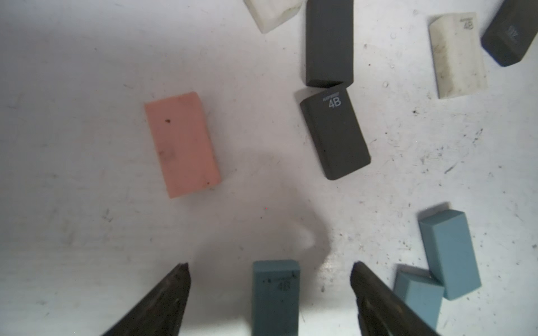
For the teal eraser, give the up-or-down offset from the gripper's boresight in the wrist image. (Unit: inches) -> down by 0.5in
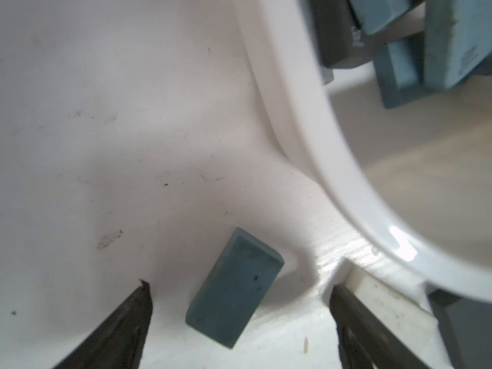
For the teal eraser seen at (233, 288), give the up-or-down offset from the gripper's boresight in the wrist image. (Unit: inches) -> up by 0.2in
